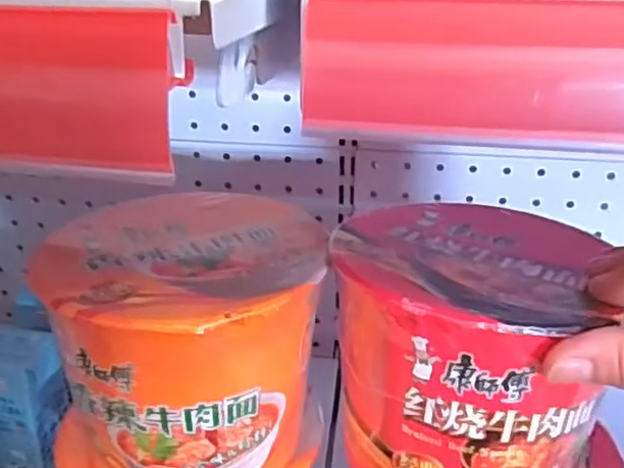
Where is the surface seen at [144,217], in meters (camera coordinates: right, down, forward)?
(-0.088, -0.009, 0.336)

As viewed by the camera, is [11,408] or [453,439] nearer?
[453,439]

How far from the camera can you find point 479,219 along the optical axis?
330 mm

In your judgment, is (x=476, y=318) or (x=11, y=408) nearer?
(x=476, y=318)

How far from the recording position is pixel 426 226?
31.7cm

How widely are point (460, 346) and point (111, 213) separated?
0.196 meters

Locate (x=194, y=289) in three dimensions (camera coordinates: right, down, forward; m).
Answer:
(-0.048, 0.022, 0.262)

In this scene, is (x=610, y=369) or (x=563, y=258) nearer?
(x=610, y=369)

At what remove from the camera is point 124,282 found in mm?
263

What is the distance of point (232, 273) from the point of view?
27.4 centimetres

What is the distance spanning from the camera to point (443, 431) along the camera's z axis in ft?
0.835

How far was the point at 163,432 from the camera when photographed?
26.5cm

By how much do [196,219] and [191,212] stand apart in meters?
0.011

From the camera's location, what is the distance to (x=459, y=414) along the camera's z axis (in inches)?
9.82

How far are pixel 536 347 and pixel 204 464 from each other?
5.71 inches

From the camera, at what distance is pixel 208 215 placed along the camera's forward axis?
335 millimetres

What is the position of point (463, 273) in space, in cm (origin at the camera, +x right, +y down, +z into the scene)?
(6.2, 1.6, 26.8)

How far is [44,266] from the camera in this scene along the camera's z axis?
0.268m

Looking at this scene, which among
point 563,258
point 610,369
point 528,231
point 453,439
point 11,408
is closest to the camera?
point 610,369

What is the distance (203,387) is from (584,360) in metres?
0.140

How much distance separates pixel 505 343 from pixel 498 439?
0.043m

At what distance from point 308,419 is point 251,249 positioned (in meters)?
0.103

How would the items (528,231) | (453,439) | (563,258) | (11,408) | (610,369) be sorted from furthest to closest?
(11,408) > (528,231) > (563,258) > (453,439) > (610,369)
